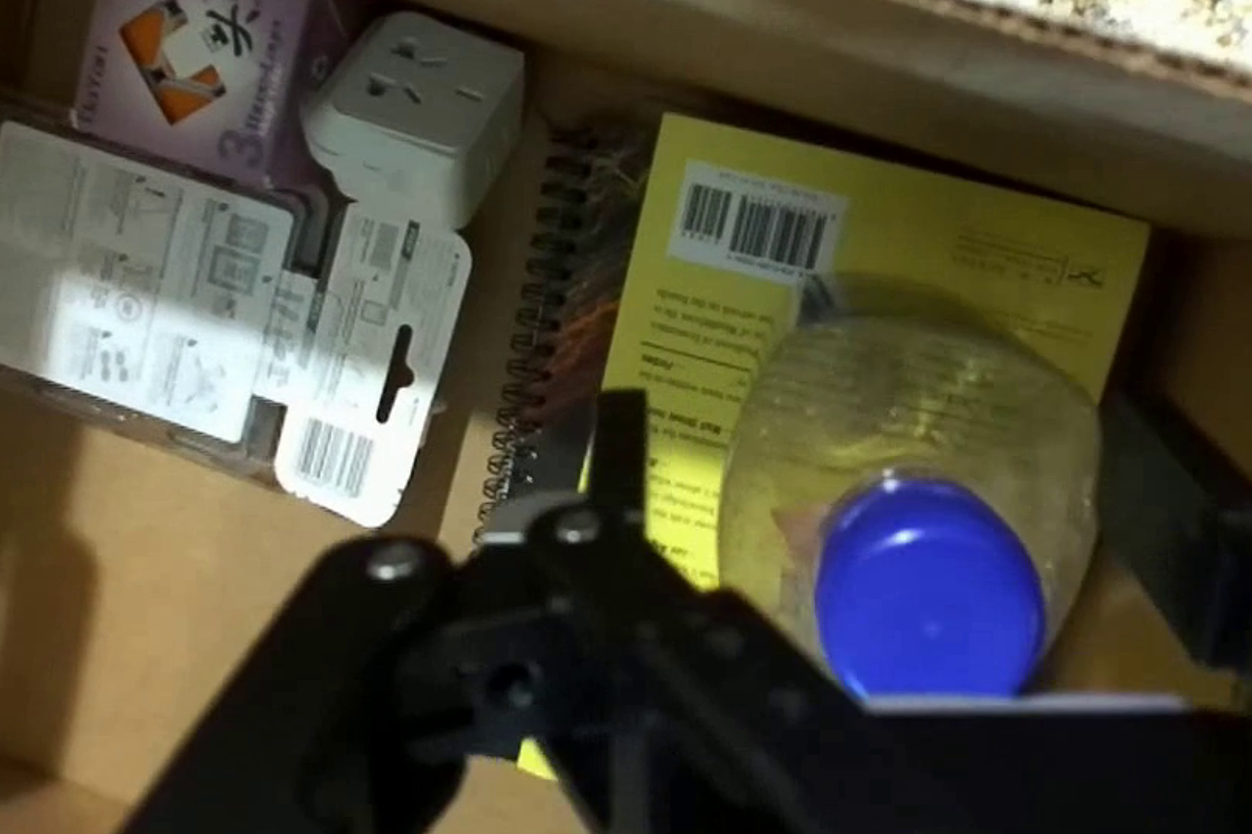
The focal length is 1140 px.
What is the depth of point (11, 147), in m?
0.37
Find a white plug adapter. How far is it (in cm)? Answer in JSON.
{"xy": [417, 108], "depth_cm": 32.7}
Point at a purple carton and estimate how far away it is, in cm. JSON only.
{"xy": [224, 27], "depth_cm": 32.0}
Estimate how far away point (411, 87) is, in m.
0.33
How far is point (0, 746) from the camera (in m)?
0.42
